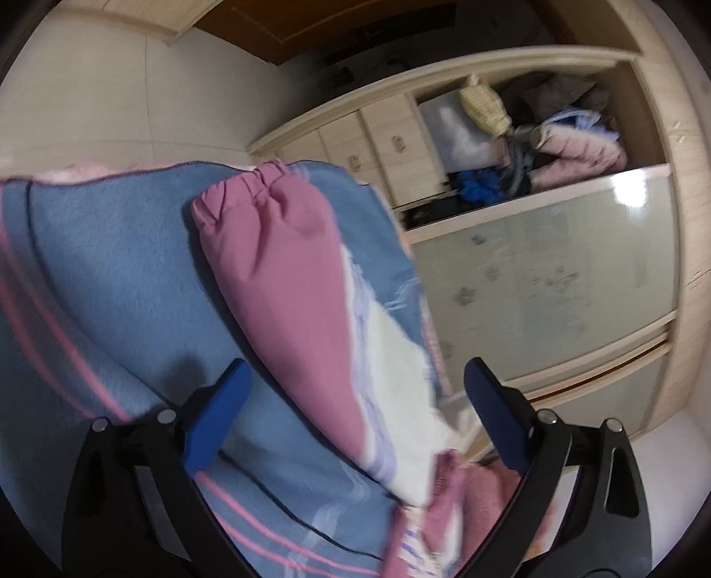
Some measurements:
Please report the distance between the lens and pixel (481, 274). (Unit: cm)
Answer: Roughly 96.3 cm.
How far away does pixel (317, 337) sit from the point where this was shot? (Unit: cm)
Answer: Approximately 17.2 cm.
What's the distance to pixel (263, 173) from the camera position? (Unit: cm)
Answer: Somewhere near 16.3 cm.
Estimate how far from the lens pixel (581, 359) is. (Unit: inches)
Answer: Depth: 36.4 in.
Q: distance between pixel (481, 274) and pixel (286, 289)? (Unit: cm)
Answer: Roughly 95.8 cm.
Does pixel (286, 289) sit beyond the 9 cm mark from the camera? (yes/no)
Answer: yes
